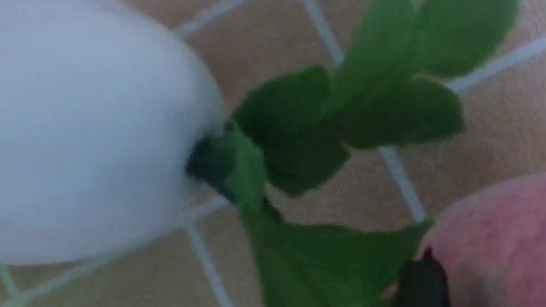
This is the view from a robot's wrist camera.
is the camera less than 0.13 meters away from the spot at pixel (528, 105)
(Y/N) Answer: N
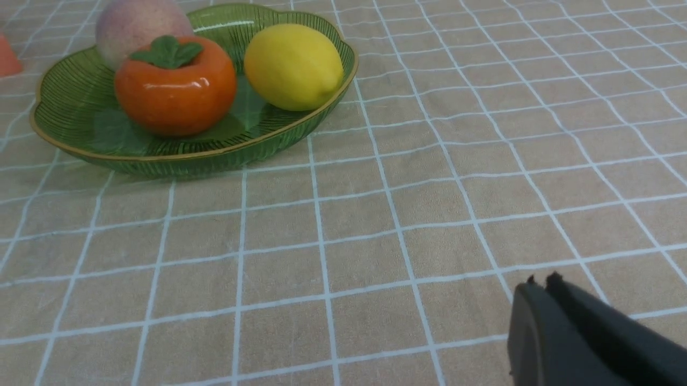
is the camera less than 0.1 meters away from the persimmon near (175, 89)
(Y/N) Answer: N
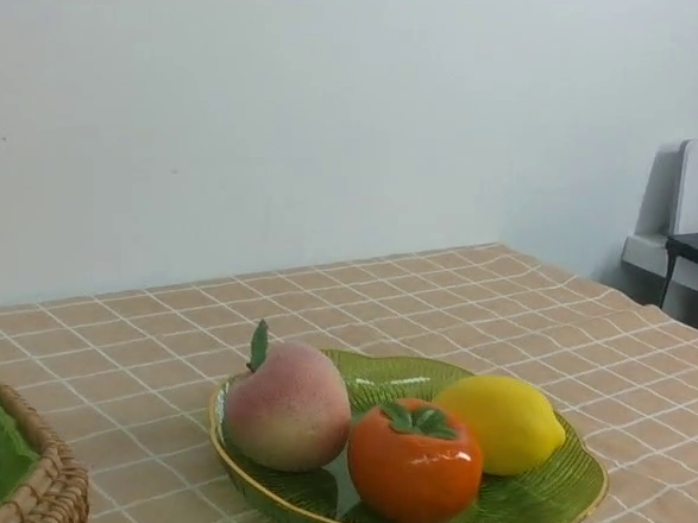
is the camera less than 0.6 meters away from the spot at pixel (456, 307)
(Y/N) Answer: N
